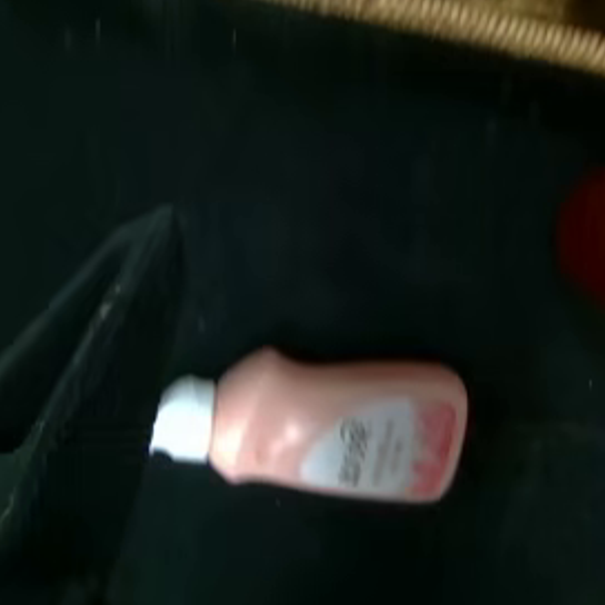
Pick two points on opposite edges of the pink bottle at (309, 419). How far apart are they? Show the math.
Physical size ≈ 4.6 cm
Edges: (302, 489), (316, 365)
Apparent size = √((316 − 302)² + (489 − 365)²) = 125 px
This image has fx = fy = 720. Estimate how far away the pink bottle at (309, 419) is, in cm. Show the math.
Depth = focal length × physical size ÷ apparent size = 720 × 4.6 ÷ 125 = 26.5 cm
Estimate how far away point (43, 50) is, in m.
0.237
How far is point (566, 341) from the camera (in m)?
0.308
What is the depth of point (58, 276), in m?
0.258
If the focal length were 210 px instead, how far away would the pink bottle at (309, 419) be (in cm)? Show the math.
Depth = focal length × physical size ÷ apparent size = 210 × 4.6 ÷ 125 = 7.7 cm
